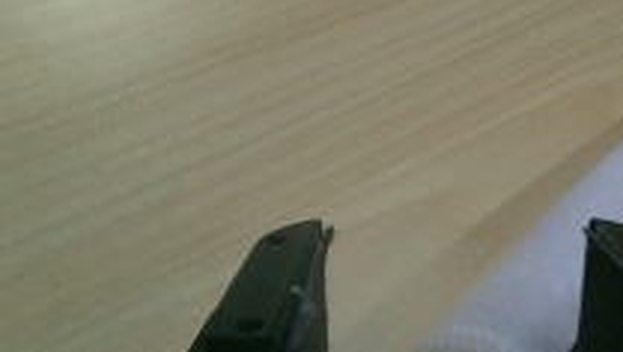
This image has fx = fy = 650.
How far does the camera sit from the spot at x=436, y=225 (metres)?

The camera is 0.160 metres from the spot at x=436, y=225.

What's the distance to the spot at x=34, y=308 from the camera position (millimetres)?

That's 135 millimetres.

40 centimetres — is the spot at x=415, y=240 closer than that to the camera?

yep

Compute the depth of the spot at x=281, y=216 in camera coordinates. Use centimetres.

15.6 centimetres.

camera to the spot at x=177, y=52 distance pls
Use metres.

0.182 metres.

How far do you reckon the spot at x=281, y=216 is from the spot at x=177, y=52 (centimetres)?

Roughly 5.8 centimetres.

